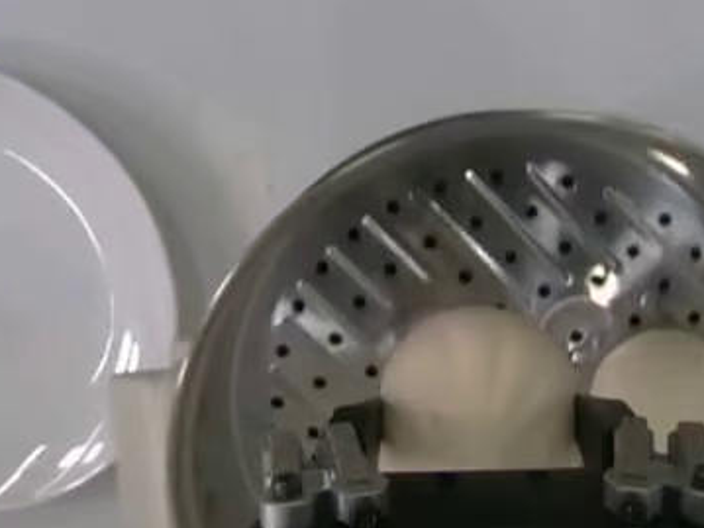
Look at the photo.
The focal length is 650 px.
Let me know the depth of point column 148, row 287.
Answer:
47.2 centimeters
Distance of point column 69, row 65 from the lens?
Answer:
46.5 centimeters
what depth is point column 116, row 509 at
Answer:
53.3 centimeters
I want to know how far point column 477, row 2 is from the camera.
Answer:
43.4 centimeters
